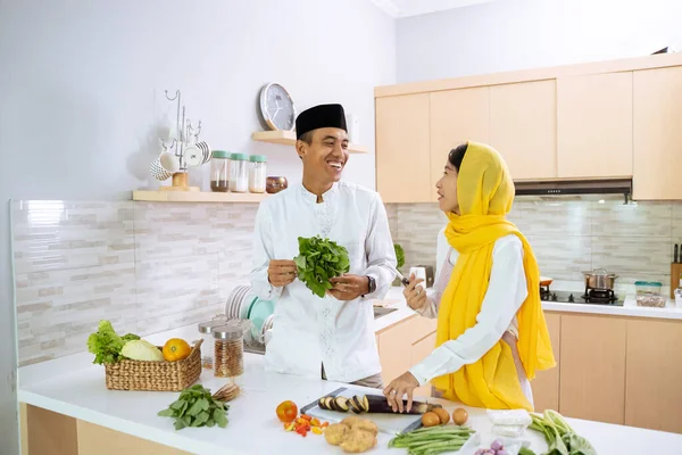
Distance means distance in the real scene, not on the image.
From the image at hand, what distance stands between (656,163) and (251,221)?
2561 mm

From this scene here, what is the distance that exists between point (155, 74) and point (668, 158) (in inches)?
121

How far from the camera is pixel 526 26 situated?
13.7ft

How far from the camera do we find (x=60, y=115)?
2.07 metres

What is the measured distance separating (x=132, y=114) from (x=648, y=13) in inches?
137

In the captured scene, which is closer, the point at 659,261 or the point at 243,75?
the point at 243,75

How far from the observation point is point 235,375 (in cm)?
204

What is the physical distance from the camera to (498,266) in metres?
1.66

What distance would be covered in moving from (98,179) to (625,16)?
3.62 m

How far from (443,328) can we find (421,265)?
2.82 metres

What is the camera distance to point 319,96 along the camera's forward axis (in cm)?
359

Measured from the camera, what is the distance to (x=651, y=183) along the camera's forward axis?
3.53 meters

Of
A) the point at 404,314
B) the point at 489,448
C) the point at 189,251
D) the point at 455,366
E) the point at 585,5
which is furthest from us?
the point at 585,5

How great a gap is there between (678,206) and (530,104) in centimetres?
121

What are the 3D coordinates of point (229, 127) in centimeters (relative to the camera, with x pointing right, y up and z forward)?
(-58, 51, 284)

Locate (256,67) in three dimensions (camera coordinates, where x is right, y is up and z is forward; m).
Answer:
(-0.46, 0.87, 3.03)

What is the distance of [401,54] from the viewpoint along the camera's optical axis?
4.66 meters

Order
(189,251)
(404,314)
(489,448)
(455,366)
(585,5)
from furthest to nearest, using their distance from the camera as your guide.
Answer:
(585,5) > (404,314) > (189,251) > (455,366) > (489,448)

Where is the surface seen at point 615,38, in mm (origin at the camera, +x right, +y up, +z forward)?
(1935, 1334, 3900)

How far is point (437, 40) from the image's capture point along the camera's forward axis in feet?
14.8

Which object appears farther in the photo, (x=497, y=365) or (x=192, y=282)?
(x=192, y=282)

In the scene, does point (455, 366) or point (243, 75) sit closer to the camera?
point (455, 366)

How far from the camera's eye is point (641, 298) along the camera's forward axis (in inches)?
135
